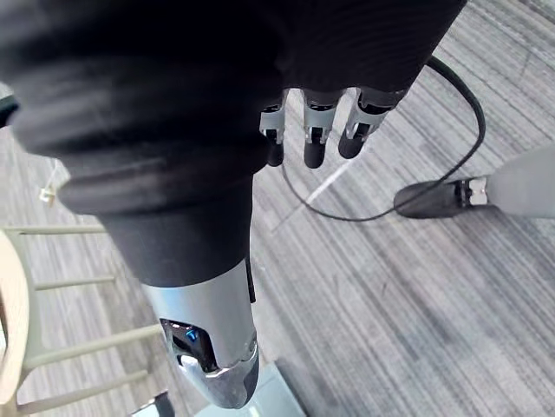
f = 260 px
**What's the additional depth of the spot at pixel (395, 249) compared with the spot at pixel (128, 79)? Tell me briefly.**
Close to 49.7 cm.

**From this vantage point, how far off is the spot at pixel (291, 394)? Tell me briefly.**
Its depth is about 62.9 cm.

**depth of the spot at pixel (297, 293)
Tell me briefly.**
Close to 65.2 cm.

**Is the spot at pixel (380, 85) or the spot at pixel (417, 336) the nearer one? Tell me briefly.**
The spot at pixel (380, 85) is nearer.

